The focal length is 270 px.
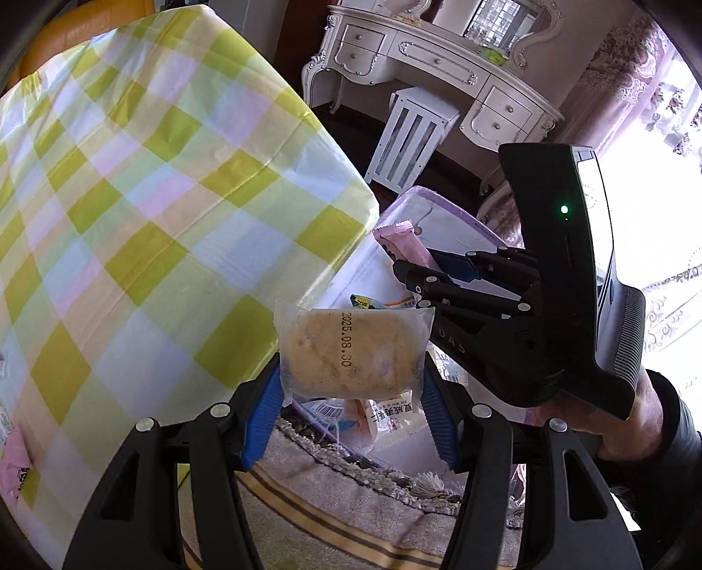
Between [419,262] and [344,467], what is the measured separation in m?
0.150

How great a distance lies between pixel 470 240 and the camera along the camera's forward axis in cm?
35.3

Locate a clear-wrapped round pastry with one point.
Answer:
(348, 348)

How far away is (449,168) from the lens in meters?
1.541

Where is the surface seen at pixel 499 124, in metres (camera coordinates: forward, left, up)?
(0.872, -0.631, 0.722)

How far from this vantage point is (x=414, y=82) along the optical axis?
1138mm

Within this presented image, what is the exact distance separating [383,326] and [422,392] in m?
0.032

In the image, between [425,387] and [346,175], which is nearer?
[425,387]

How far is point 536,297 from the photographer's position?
0.373ft

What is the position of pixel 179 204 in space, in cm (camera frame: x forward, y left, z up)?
(18.4, 14.4, 7.3)

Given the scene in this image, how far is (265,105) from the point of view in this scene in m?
0.202

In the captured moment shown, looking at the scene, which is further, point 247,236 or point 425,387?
point 247,236

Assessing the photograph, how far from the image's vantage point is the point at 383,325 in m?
0.111

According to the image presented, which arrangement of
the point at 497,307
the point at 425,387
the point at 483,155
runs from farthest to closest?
1. the point at 483,155
2. the point at 497,307
3. the point at 425,387

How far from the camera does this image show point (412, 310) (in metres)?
0.116

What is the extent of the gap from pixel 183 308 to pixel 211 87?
225 mm

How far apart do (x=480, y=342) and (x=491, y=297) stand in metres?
0.035

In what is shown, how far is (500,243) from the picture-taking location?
332 mm

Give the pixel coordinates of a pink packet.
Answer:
(13, 460)
